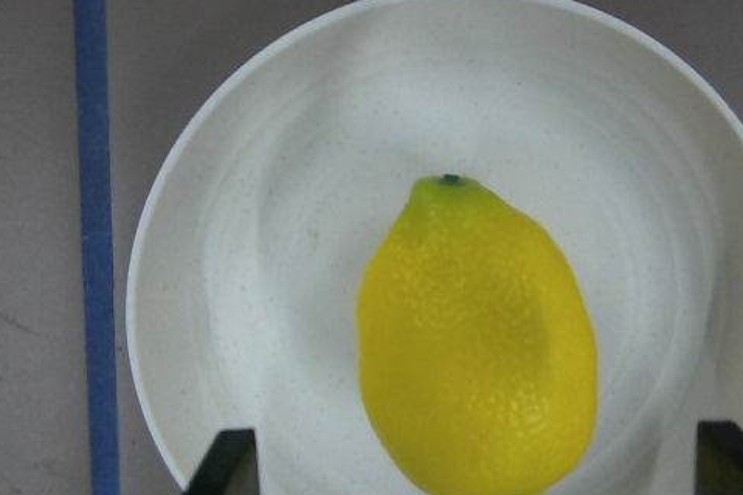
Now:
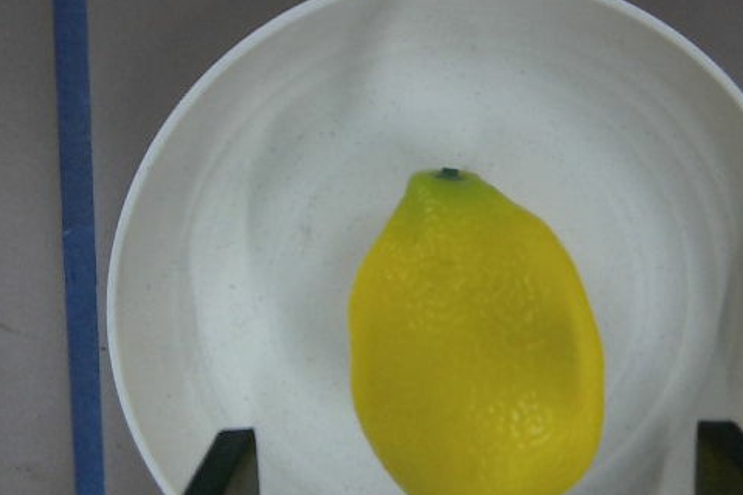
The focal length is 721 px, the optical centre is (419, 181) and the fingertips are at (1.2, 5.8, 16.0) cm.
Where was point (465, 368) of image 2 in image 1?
[467, 361]
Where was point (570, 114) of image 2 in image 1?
[564, 123]
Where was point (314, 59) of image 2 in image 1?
[322, 72]
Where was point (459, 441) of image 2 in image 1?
[462, 429]
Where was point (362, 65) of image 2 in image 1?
[367, 78]
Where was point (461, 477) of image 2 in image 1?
[463, 464]
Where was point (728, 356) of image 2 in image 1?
[716, 351]
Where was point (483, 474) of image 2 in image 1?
[484, 461]
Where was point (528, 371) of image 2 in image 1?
[526, 363]
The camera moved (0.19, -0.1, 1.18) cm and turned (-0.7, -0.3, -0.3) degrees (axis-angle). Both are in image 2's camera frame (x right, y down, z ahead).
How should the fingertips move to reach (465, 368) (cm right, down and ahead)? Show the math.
Match in image 1: (467, 361)
Lens distortion: small
Without the rotation = (467, 361) rotated by (0.7, 0.3, 0.3) degrees = (470, 352)
Disparity in y = 352 - 368 = -16 px
Pixels from centre = 352 - 181 = 171 px
Depth = (focal length · move down - pixels from centre · move ahead) / disparity = (721 · (-0.1) - 171 · 1.18) / (-16) = (-72.1 - 201.78) / (-16) = -273.88 / (-16) = 17.1 cm
Right of the camera = (x - centre x) · depth / focal length = (465 - 419) · 17.1 / 721 = 1.1 cm
Down from the camera = (y - centre y) · depth / focal length = (368 - 181) · 17.1 / 721 = 4.4 cm
From the fingertips = (right, down, depth) - fingertips = (1.1, 4.4, 17.1) - (1.2, 5.8, 16.0) = (-0.1, -1.4, 1.1) cm
Between the fingers? maybe
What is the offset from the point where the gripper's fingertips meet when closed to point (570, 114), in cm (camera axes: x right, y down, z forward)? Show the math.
Match in image 1: (564, 123)
Lens distortion: small
Without the rotation = (564, 123) rotated by (0.7, 0.3, 0.3) degrees = (568, 115)
Disparity in x = 568 - 570 = -2 px, too small to triangulate
Depth by eye ≈ 21.3 cm
Right of the camera = (x - centre x) · depth / focal length = (570 - 419) · 21.3 / 721 = 4.5 cm
Down from the camera = (y - centre y) · depth / focal length = (114 - 181) · 21.3 / 721 = -2.0 cm
From the fingertips = (right, down, depth) - fingertips = (4.5, -2.0, 21.3) - (1.2, 5.8, 16.0) = (3.3, -7.8, 5.3) cm
Between the fingers? no
